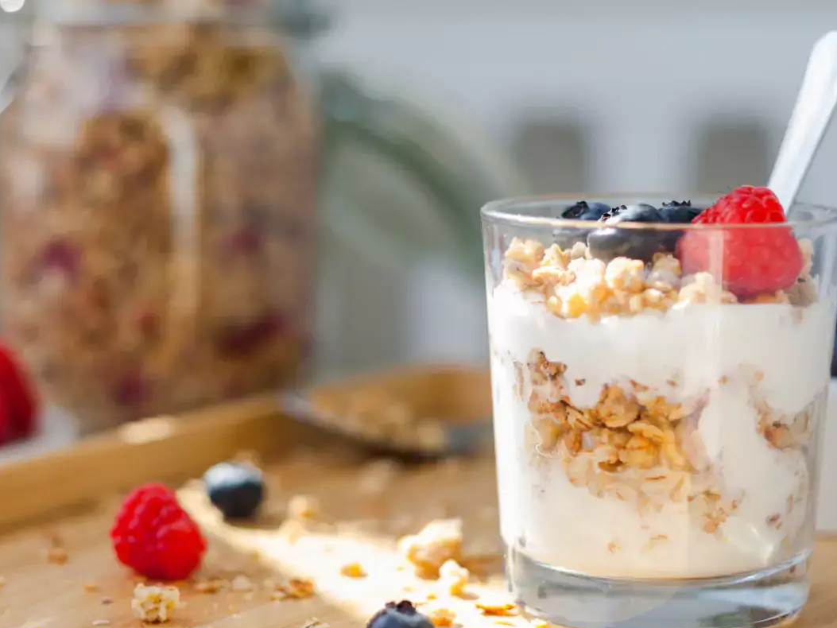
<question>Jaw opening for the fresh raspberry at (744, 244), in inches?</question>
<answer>Around 0.9 in, I'd say.</answer>
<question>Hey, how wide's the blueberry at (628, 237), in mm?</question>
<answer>About 16 mm across.</answer>
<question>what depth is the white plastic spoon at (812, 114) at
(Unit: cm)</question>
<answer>About 48.7 cm from the camera.</answer>
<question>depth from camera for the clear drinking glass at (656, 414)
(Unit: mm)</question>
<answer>442 mm or so.</answer>
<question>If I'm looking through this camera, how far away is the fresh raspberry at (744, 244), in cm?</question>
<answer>About 43.7 cm from the camera.</answer>
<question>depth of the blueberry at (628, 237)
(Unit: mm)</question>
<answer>The blueberry at (628, 237) sits about 438 mm away.</answer>
